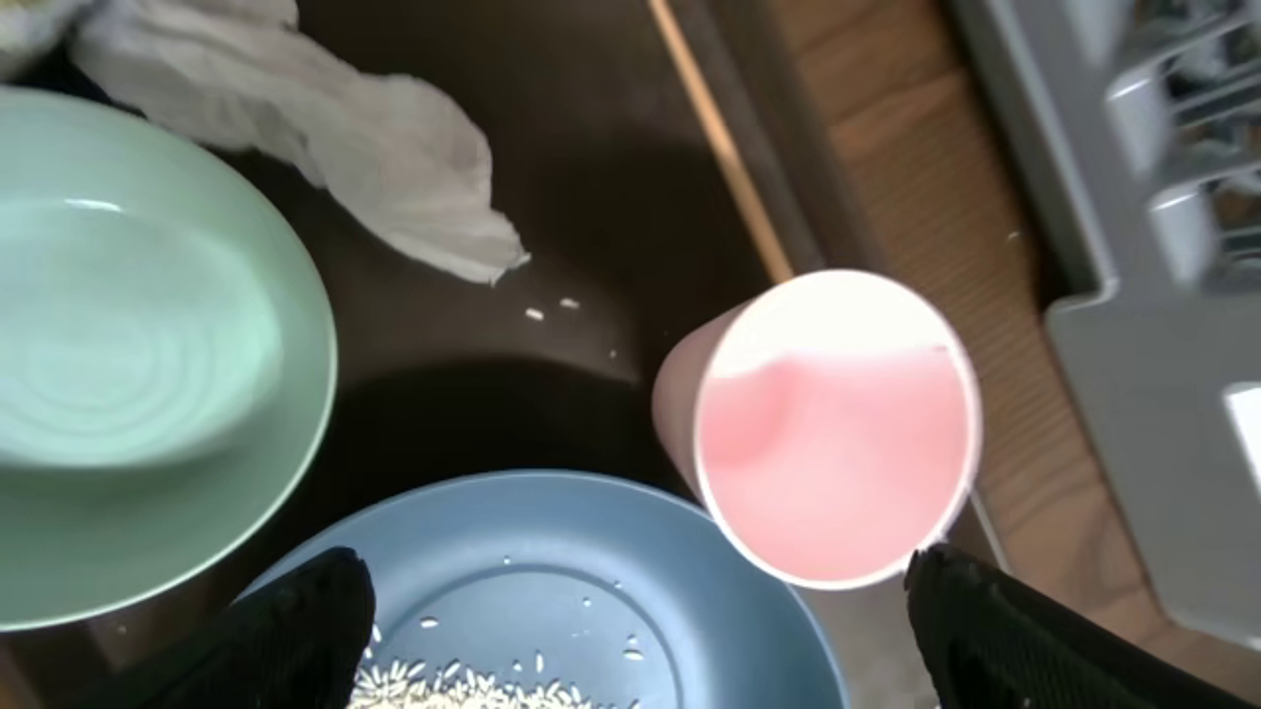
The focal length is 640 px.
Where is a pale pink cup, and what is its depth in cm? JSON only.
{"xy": [838, 426], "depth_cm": 20.5}
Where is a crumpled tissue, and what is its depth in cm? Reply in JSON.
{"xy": [337, 119], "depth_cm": 19.7}
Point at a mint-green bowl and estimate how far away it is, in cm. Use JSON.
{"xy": [136, 355], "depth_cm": 18.6}
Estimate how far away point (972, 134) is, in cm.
26.1
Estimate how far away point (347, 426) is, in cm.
20.8
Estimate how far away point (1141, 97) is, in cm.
20.4
